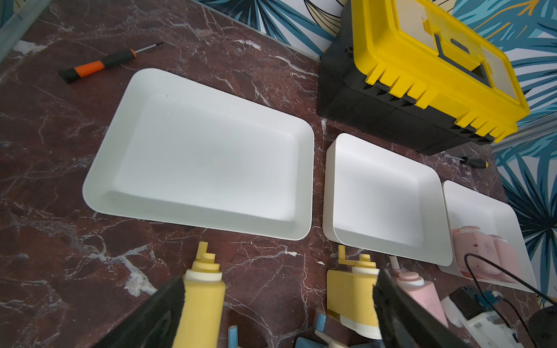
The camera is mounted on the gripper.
I'd like to know how much farther the spot at pixel (407, 130) is than the spot at pixel (79, 319) from where the camera is.
0.204 m
I'd like to know how much farther the spot at pixel (495, 258) is than the spot at pixel (124, 247) from where the camera is.
0.121 m
I'd like to know how much farther the spot at pixel (424, 27) is than the spot at pixel (238, 310) from where the camera is.
0.044 m
Need depth of the spot at pixel (92, 311) from the camera.
0.206 m
How much is the distance from the spot at pixel (92, 311) to the spot at pixel (495, 258)?
0.607 m
